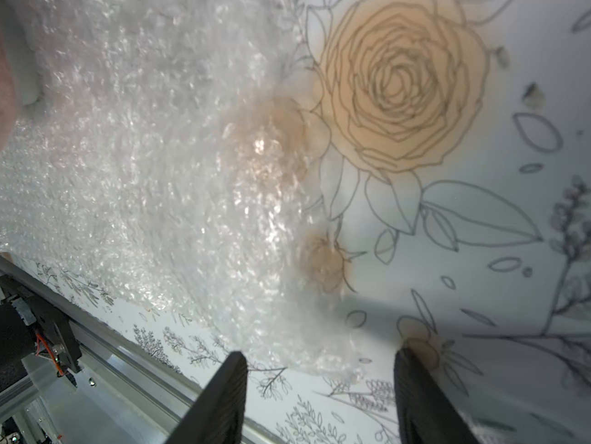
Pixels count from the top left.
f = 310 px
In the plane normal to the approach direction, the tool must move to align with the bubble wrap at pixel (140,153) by 8cm left and 4cm up.
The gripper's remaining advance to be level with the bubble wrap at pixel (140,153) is 6cm.
